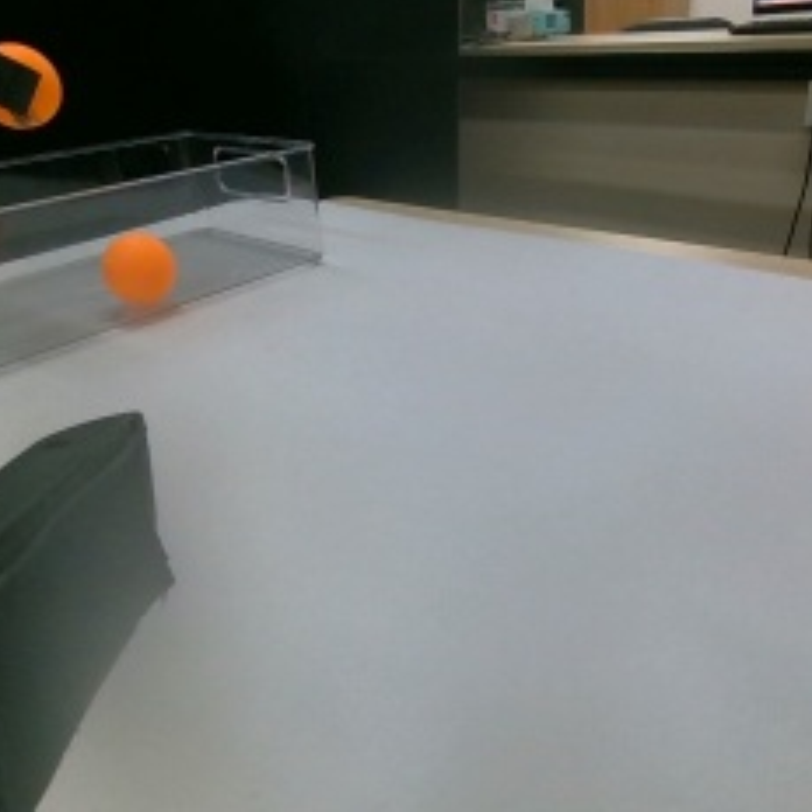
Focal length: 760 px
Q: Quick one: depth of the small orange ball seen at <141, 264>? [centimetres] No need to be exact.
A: 40
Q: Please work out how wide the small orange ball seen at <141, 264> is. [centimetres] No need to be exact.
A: 4
